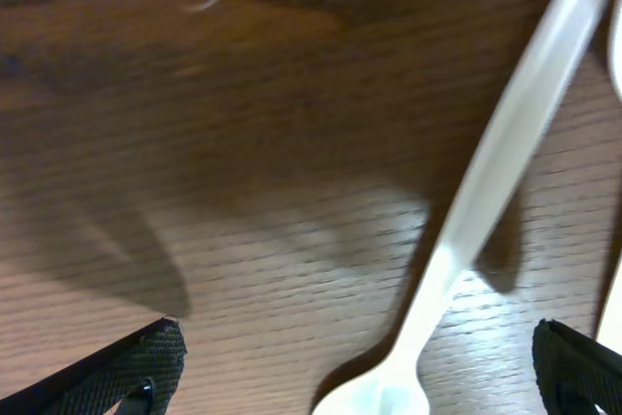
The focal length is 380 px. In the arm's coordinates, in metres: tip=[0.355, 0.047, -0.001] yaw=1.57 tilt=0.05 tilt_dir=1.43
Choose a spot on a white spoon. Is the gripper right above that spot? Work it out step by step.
White spoon: at (386, 391)
Where the gripper would land: (348, 307)
Offset right in the image ≈ 0.012 m
Offset up in the image ≈ -0.028 m
Image right, in the arm's axes = (cos(yaw), sin(yaw)) = (cos(1.57), sin(1.57)) = (0.001, 1.000)
Image up, in the arm's axes = (-sin(yaw), cos(yaw)) = (-1.000, 0.001)
Move = offset right * image right + offset up * image up = 0.012 * (0.001, 1.000) + (-0.028) * (-1.000, 0.001) = (0.028, 0.012) m
Goal = tip + move = (0.355, 0.047) + (0.028, 0.012) = (0.383, 0.059) m
Length of the move = sqrt(0.028^2 + 0.012^2) = 0.030 m
Lined up (within 0.02 m)? 0.030 >= 0.02, so no
